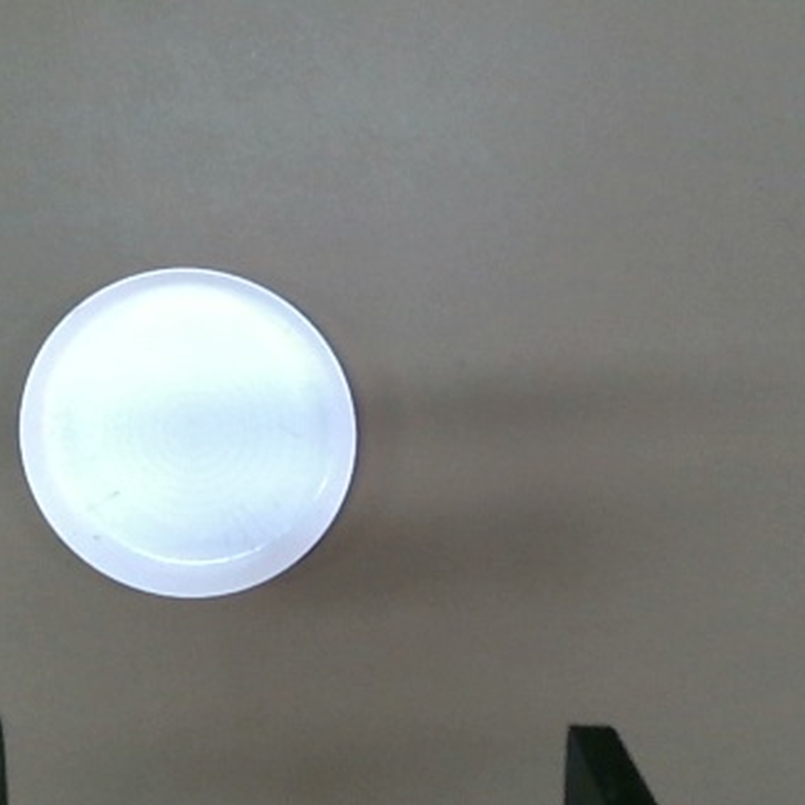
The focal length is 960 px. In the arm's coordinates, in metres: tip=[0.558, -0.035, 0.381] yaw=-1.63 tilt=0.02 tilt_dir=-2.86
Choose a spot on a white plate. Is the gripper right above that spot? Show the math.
White plate: at (188, 413)
Going straight down, the gripper lands at: (326, 417)
Error right in the picture ≈ -0.077 m
Error up in the picture ≈ 0.002 m
Picture right, in the arm's axes = (cos(yaw), sin(yaw)) = (cos(-1.63), sin(-1.63)) = (-0.059, -0.998)
Picture up, in the arm's axes = (-sin(yaw), cos(yaw)) = (0.998, -0.059)
Move = error right × picture right + error up × picture up = -0.077 × (-0.059, -0.998) + 0.002 × (0.998, -0.059) = (0.007, 0.077) m
Target = tip + move = (0.558, -0.035) + (0.007, 0.077) = (0.565, 0.042) m
Distance to move = √(0.007² + 0.077²) = 0.077 m
Lined up (within 0.02 m)? 0.077 ≥ 0.02, so no
